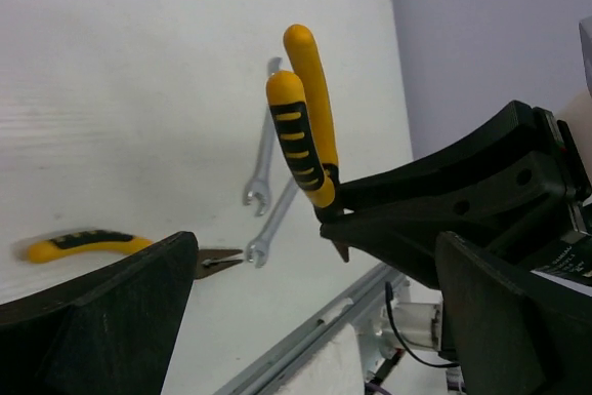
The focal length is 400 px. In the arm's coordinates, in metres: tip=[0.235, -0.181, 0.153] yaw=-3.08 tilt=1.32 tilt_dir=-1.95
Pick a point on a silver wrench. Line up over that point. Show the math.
Silver wrench: at (258, 246)
Spot straight below the gripper: (87, 249)
Offset right in the picture ≈ 0.160 m
Offset up in the picture ≈ 0.009 m
Picture right, in the arm's axes = (cos(yaw), sin(yaw)) = (cos(-3.08), sin(-3.08)) = (-0.998, -0.062)
Picture up, in the arm's axes = (-sin(yaw), cos(yaw)) = (0.062, -0.998)
Move = offset right × picture right + offset up × picture up = 0.160 × (-0.998, -0.062) + 0.009 × (0.062, -0.998) = (-0.159, -0.019) m
Target = tip + move = (0.235, -0.181) + (-0.159, -0.019) = (0.076, -0.200) m
Distance to move = √((-0.159)² + (-0.019)²) = 0.160 m
Lined up already (within 0.02 m)? 0.160 ≥ 0.02, so no
